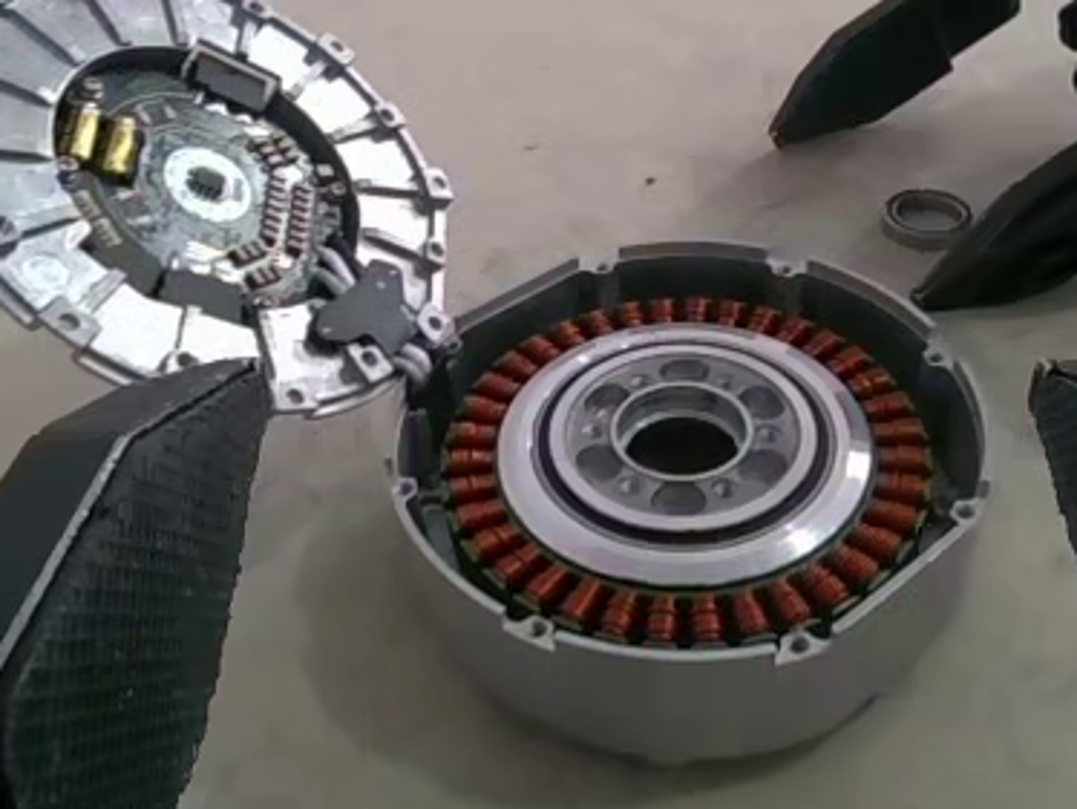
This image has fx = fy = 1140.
- Tell me if the low round motor housing at (695, 462) would slide into a 6 centimeters opening without touching the sides.
= no
- Find the distance between the lid at (168, 174) and the camera. Report lengths in cm. Number only.
= 18.2
